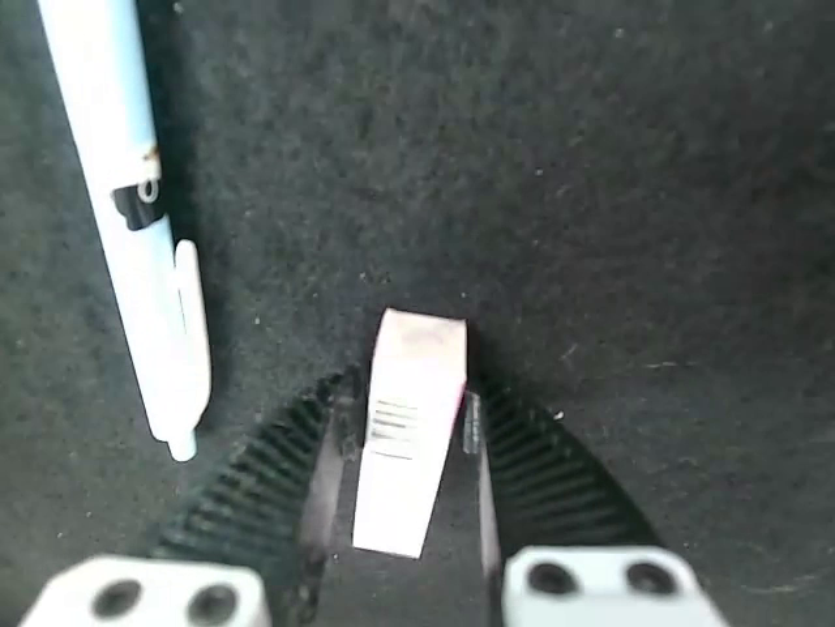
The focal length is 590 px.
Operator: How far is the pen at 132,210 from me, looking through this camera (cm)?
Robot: Somewhere near 9.6 centimetres.
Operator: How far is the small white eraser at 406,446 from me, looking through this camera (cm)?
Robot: Somewhere near 12.1 centimetres.
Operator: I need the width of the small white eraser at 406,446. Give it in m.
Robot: Probably around 0.017 metres.
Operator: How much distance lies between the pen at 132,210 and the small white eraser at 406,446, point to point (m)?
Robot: I get 0.067 metres.
